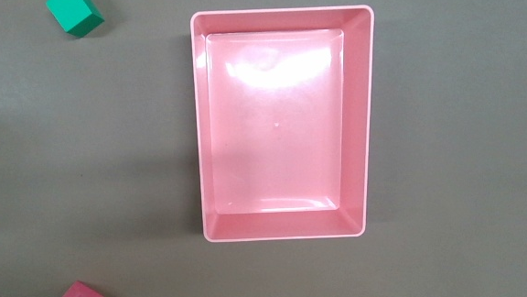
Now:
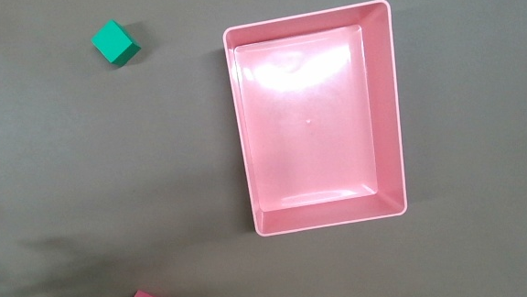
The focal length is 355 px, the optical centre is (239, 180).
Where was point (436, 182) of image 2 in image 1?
[400, 205]
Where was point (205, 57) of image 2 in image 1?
[174, 40]
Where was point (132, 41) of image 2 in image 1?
[92, 11]
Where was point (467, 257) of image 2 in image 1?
[421, 283]
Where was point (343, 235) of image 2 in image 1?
[299, 247]
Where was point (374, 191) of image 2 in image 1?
[336, 206]
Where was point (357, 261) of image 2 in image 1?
[309, 276]
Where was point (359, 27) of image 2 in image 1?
[341, 31]
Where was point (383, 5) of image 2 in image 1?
[367, 11]
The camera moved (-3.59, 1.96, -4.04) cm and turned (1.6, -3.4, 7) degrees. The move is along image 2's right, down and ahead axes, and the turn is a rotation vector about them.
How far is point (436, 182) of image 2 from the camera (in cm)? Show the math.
In image 1: (400, 205)
Lens distortion: small
With the camera's turn undone = (400, 205) rotated by (-1.6, 3.4, -7) degrees = (429, 194)
Shift in y = 194 - 182 = 12 px
Pixels from centre = 194 - 180 = 14 px
Depth = (focal length · move down - pixels from centre · move ahead) / shift = (355 · 1.96 - 14 · (-4.04)) / 12 = (695.8 - (-56.56)) / 12 = 752.36 / 12 = 62.7 cm
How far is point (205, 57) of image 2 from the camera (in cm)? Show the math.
In image 1: (174, 40)
Lens distortion: small
With the camera's turn undone = (174, 40) rotated by (-1.6, 3.4, -7) degrees = (180, 60)
Shift in x = 180 - 205 = -25 px
Pixels from centre = 180 - 239 = -59 px
Depth = (focal length · move right - pixels from centre · move ahead) / shift = (355 · (-3.59) - (-59) · (-4.04)) / (-25) = (-1274.45 - 238.36) / (-25) = -1512.81 / (-25) = 60.5 cm
